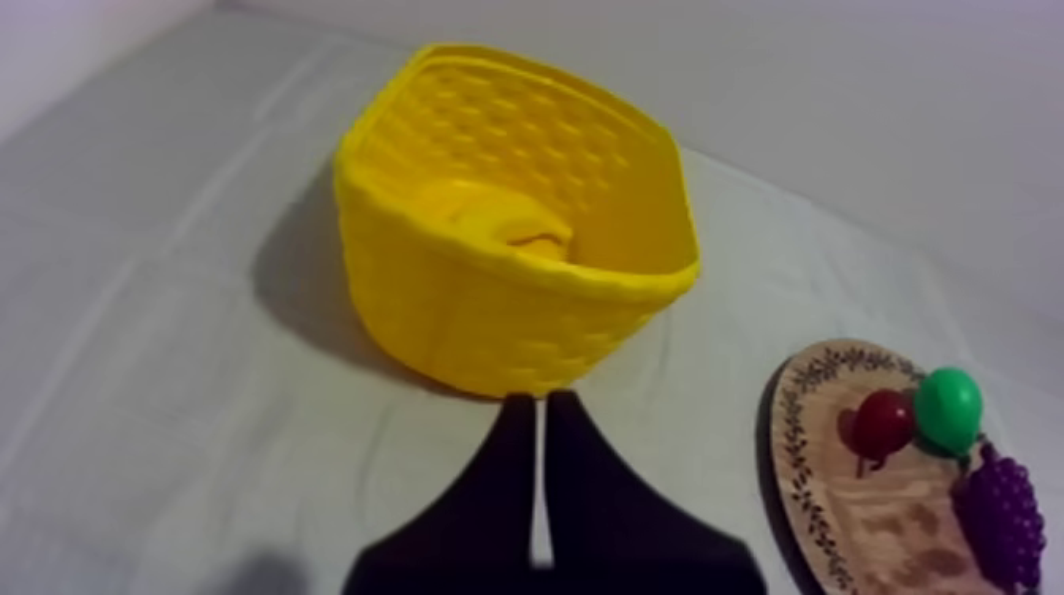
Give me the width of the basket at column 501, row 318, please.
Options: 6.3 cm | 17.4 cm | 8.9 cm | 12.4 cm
17.4 cm
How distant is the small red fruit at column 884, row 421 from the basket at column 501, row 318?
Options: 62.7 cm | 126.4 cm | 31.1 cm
31.1 cm
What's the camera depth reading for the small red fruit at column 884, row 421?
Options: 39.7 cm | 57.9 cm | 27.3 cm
39.7 cm
